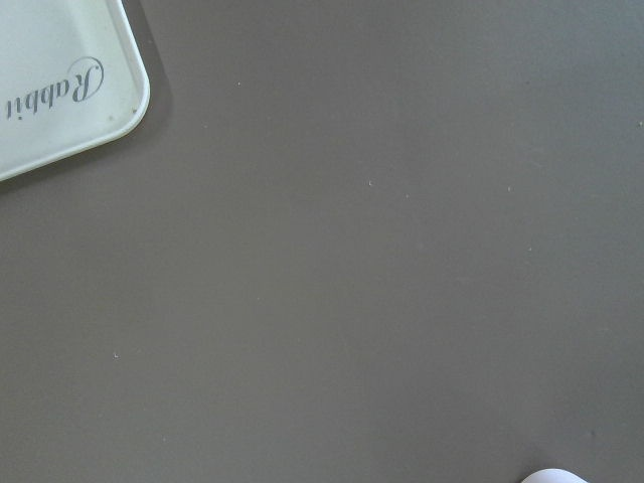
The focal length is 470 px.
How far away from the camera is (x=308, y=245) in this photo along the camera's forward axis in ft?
1.055

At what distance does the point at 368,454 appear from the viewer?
1.056ft

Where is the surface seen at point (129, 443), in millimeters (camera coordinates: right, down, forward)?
(-134, 138, 323)

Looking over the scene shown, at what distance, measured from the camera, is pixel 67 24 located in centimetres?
31.9

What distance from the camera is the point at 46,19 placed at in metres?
0.319

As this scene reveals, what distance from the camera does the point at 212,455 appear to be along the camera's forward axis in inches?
12.70

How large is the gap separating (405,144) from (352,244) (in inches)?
3.04

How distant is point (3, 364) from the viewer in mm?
324

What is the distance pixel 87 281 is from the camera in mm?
323

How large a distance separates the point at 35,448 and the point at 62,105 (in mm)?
238

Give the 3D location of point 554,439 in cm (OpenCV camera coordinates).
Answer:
(16.0, 13.4, 32.0)

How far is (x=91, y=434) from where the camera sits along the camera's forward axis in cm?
32.3

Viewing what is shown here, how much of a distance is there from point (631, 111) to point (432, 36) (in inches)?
5.75

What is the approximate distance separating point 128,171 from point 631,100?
0.349 m

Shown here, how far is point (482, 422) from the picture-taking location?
321 mm

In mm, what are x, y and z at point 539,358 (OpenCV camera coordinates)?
(149, 78, 320)

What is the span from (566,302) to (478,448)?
0.117 metres

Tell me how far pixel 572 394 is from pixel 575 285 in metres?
0.075
